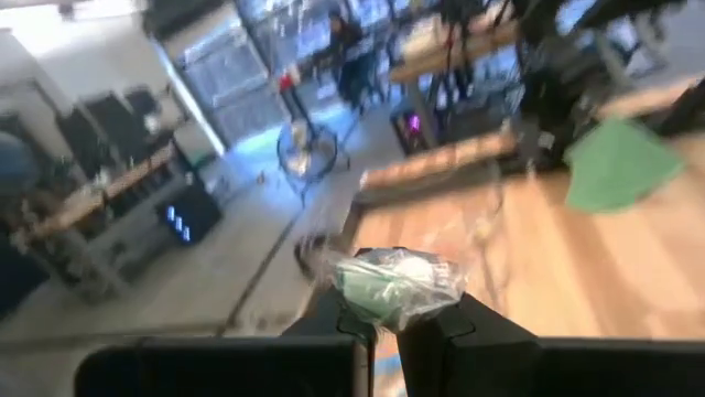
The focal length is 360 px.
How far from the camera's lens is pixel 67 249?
2898mm

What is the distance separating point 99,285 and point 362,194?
343.3 centimetres

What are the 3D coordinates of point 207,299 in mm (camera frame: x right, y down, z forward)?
(-1053, 697, 2540)

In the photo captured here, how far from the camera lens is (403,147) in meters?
2.56

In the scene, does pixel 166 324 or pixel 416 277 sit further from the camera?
pixel 166 324

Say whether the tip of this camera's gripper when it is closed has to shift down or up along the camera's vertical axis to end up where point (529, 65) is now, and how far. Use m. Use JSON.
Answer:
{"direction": "up", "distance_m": 0.216}

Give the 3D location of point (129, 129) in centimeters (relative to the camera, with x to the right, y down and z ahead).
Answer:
(-231.8, -74.2, 363.5)

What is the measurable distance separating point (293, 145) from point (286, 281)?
1632mm

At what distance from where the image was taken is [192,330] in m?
2.29

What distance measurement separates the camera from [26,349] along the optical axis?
3.10 m

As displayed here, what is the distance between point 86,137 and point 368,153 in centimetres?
261.9

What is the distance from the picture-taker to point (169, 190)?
352.7 centimetres

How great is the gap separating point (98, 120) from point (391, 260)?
4.20 m

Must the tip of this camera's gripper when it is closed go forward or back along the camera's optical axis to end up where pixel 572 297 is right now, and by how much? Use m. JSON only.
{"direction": "forward", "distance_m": 0.251}

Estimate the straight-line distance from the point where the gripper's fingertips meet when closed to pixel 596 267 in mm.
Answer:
369

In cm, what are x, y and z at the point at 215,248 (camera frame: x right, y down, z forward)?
(-127.9, 42.9, 326.2)

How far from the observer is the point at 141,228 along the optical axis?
3.58 meters

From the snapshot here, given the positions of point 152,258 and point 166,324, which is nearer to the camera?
point 166,324

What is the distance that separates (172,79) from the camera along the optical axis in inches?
180.60

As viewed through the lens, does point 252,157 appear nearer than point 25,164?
No

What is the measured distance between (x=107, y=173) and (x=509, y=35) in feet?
11.45

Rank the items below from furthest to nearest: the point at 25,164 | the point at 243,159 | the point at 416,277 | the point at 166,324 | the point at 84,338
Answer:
the point at 243,159 → the point at 25,164 → the point at 84,338 → the point at 166,324 → the point at 416,277

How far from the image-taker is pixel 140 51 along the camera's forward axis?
4.28 metres

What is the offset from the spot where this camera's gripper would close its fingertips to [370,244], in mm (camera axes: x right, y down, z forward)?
(16, 52, 490)

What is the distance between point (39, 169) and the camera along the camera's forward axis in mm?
3182

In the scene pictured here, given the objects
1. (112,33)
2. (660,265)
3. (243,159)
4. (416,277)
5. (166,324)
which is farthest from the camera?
(243,159)

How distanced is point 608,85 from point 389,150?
268.1 cm
